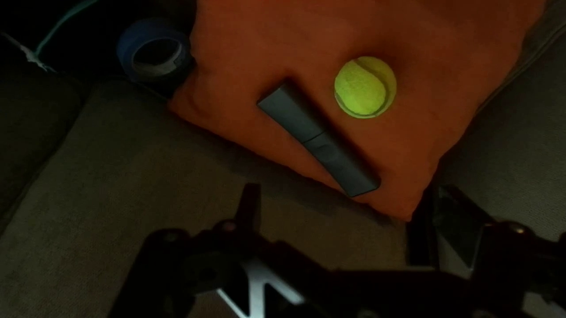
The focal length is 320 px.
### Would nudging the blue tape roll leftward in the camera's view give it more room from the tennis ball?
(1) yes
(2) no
1

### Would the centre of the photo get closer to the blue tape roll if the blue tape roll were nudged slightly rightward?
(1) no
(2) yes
2

